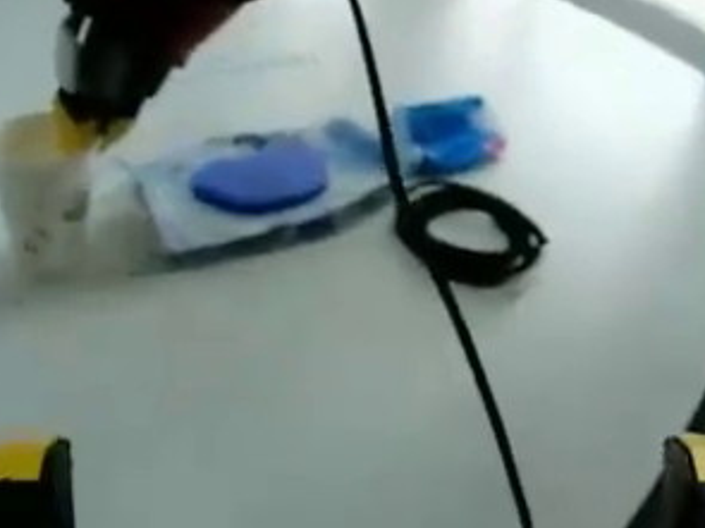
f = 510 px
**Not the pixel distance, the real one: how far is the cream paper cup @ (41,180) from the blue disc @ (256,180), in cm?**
16.3 cm

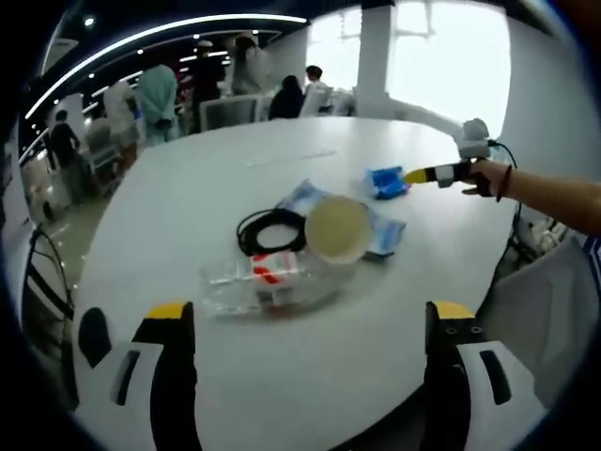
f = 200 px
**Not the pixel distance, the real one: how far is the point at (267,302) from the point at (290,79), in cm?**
259.3 cm

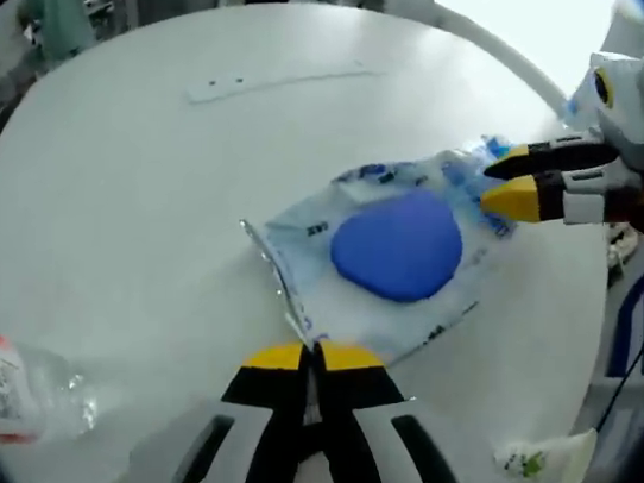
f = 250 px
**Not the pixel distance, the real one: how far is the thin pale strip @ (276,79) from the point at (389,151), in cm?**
16.5 cm

